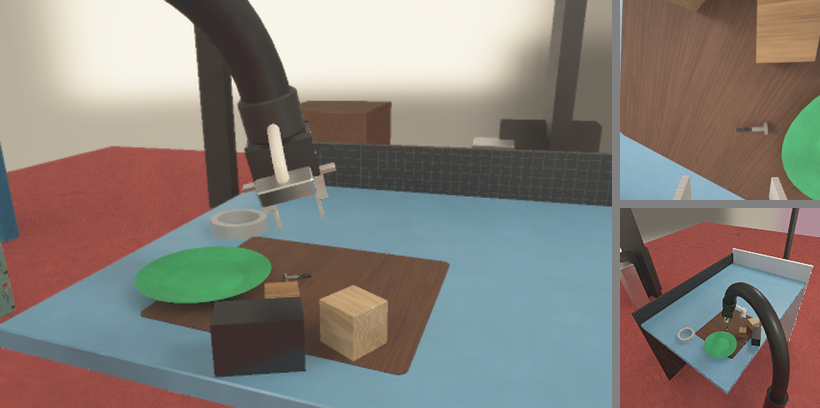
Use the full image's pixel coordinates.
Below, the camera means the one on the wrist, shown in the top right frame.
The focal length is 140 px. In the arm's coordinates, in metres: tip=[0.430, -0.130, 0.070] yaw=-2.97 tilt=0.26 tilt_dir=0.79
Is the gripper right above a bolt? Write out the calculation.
Bolt: at (754, 129)
Spot straight below the gripper: (747, 120)
Gap right in the picture ≈ 0.010 m
Gap up in the picture ≈ -0.005 m
Picture right, in the arm's axes = (cos(yaw), sin(yaw)) = (cos(-2.97), sin(-2.97)) = (-0.985, -0.171)
Picture up, in the arm's axes = (-sin(yaw), cos(yaw)) = (0.171, -0.985)
Move = gap right × picture right + gap up × picture up = 0.010 × (-0.985, -0.171) + (-0.005) × (0.171, -0.985) = (-0.011, 0.003) m
New position = tip + move = (0.430, -0.130) + (-0.011, 0.003) = (0.419, -0.127) m
Distance to move = √((-0.011)² + 0.003²) = 0.011 m
Lined up (within 0.02 m)? 0.011 < 0.02, so yes
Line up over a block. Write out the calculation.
Block: at (788, 30)
Spot straight below the gripper: (747, 120)
Gap right in the picture ≈ 0.026 m
Gap up in the picture ≈ 0.095 m
Picture right, in the arm's axes = (cos(yaw), sin(yaw)) = (cos(-2.97), sin(-2.97)) = (-0.985, -0.171)
Picture up, in the arm's axes = (-sin(yaw), cos(yaw)) = (0.171, -0.985)
Move = gap right × picture right + gap up × picture up = 0.026 × (-0.985, -0.171) + 0.095 × (0.171, -0.985) = (-0.009, -0.098) m
New position = tip + move = (0.430, -0.130) + (-0.009, -0.098) = (0.421, -0.228) m
Distance to move = √((-0.009)² + (-0.098)²) = 0.098 m
Lined up already (within 0.02 m)? 0.098 ≥ 0.02, so no
